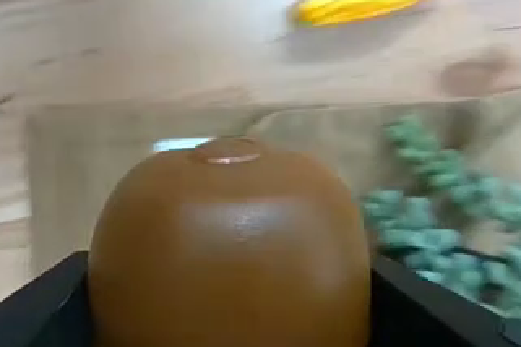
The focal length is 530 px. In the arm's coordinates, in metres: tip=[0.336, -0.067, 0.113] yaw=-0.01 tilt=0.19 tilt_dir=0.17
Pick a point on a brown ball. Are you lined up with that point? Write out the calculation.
Brown ball: at (228, 295)
Spot straight below the gripper: (233, 279)
Error right in the picture ≈ -0.008 m
Error up in the picture ≈ 0.012 m, after correcting for the viewing angle (in raw pixels, the point is below the landing spot)
Picture right, in the arm's axes = (cos(yaw), sin(yaw)) = (cos(-0.01), sin(-0.01)) = (1.000, -0.010)
Picture up, in the arm's axes = (-sin(yaw), cos(yaw)) = (0.010, 1.000)
Move = error right · picture right + error up · picture up = -0.008 · (1.000, -0.010) + 0.012 · (0.010, 1.000) = (-0.008, 0.012) m
New position = tip + move = (0.336, -0.067) + (-0.008, 0.012) = (0.328, -0.055) m
Length of the move = √((-0.008)² + 0.012²) = 0.014 m
Lined up (within 0.02 m)? 0.014 < 0.02, so yes
